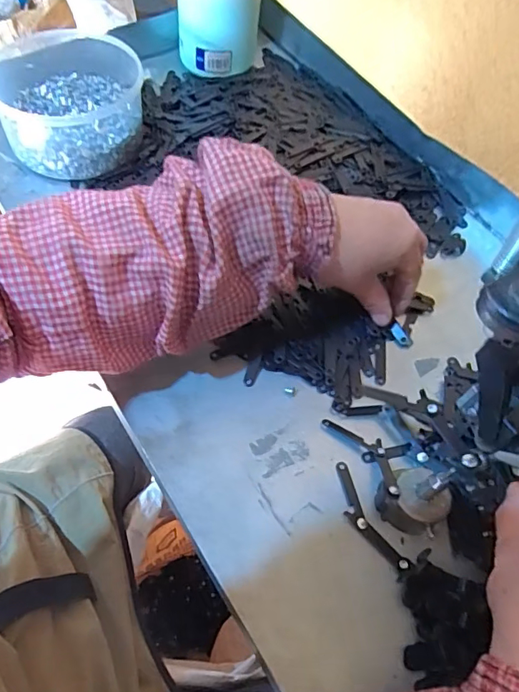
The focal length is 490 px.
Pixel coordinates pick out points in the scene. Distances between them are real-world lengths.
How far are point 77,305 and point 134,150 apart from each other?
0.291 m

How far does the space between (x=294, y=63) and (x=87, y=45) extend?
24.9 cm

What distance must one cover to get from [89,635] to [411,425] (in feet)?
1.157

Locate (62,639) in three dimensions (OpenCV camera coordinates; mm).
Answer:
(-178, 264, 395)

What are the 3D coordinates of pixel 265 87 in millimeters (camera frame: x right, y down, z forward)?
(2, -286, 615)

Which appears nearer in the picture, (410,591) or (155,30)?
(410,591)

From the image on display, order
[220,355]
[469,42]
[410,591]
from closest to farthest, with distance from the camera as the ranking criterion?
[410,591]
[220,355]
[469,42]

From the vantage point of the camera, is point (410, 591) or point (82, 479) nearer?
point (410, 591)

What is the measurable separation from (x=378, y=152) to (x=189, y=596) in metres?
0.880

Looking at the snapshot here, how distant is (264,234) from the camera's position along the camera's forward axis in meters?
0.325

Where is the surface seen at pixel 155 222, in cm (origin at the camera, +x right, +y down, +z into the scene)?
(-6.7, -7.6, 32.1)

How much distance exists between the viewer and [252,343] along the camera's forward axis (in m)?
0.417

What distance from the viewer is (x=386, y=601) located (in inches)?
12.40

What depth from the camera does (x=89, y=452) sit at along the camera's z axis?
0.606 m

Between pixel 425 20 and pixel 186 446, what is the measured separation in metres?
1.409

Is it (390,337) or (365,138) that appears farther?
(365,138)

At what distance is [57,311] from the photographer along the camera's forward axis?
11.60 inches

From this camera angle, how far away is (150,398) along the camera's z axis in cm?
38.1

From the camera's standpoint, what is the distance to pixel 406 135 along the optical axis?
0.573 metres

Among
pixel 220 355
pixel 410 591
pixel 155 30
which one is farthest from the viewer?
pixel 155 30

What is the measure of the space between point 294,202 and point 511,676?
0.927 feet

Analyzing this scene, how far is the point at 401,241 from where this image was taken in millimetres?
370

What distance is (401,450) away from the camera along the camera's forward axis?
380 millimetres
